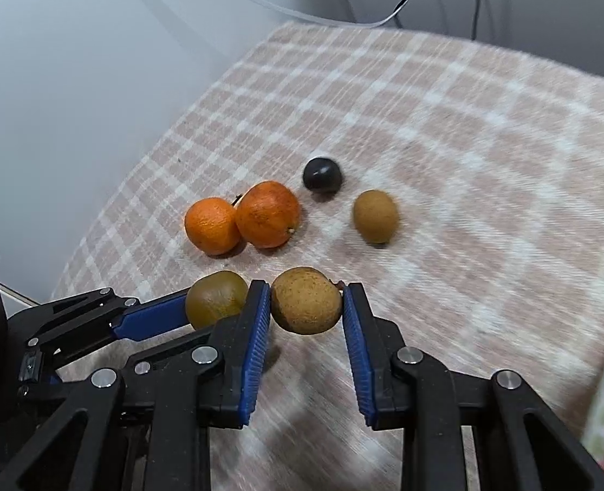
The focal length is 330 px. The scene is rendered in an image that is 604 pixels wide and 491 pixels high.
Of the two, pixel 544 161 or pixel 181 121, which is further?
pixel 181 121

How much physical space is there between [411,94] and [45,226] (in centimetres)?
38.2

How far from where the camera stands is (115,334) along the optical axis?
0.155m

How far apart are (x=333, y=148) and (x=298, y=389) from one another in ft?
0.504

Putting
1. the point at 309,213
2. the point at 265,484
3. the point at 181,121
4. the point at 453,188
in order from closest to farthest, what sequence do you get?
the point at 265,484 → the point at 453,188 → the point at 309,213 → the point at 181,121

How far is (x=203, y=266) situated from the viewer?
0.216m

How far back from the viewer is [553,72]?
164 millimetres

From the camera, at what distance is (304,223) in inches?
7.95

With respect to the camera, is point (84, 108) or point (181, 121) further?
point (181, 121)

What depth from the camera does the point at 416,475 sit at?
4.8 centimetres

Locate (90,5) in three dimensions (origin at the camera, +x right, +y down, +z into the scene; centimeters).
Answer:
(-21.3, -22.9, 21.5)

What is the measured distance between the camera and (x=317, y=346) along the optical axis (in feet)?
0.527

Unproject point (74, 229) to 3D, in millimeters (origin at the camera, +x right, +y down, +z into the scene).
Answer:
(-257, -11, 314)

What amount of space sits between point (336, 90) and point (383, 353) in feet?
0.728

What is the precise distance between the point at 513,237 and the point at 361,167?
101 mm

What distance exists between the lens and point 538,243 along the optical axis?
0.134 meters

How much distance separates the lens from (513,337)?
0.404 feet

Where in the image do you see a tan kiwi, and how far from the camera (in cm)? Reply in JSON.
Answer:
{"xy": [306, 307], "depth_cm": 11.3}
